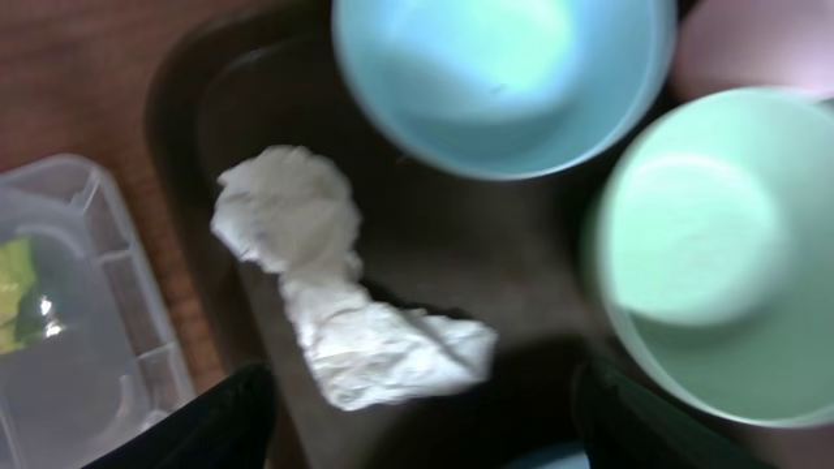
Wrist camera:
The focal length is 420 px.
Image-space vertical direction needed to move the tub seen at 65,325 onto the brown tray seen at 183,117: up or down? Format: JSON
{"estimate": "up"}
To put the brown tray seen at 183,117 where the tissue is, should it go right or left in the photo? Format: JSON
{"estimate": "right"}
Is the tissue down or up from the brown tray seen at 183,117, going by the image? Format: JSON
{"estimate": "down"}
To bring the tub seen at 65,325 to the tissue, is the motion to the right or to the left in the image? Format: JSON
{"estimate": "right"}
